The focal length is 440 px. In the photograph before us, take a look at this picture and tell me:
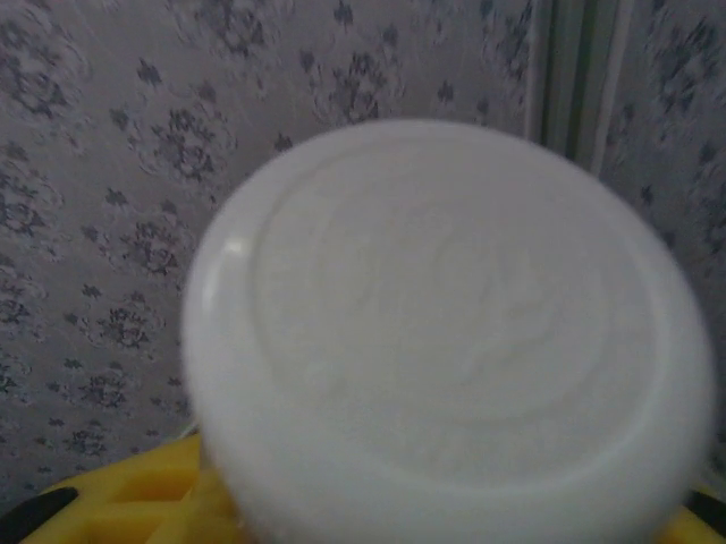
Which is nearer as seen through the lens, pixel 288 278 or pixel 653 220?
pixel 288 278

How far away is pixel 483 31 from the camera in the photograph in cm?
28.1

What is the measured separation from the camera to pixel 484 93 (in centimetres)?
31.0

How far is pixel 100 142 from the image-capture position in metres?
0.265

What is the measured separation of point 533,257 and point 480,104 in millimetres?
282

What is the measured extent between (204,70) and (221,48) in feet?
0.054

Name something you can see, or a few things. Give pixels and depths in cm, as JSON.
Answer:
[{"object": "white-ended bottle", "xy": [455, 341], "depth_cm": 5.8}]

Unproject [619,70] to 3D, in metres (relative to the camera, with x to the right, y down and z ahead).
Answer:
(0.161, -0.127, 0.276)

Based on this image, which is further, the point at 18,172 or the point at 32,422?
the point at 32,422

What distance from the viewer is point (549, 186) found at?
7.1 cm

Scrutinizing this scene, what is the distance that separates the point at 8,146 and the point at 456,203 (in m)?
0.295

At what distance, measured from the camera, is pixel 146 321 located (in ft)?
1.194

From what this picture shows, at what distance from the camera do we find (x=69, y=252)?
0.306 m

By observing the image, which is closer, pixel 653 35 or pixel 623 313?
pixel 623 313

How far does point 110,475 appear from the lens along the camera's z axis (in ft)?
0.222

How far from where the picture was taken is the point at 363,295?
60mm

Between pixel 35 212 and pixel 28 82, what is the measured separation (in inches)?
3.32

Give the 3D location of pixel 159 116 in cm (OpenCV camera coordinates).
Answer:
(-12.3, -9.4, 26.4)
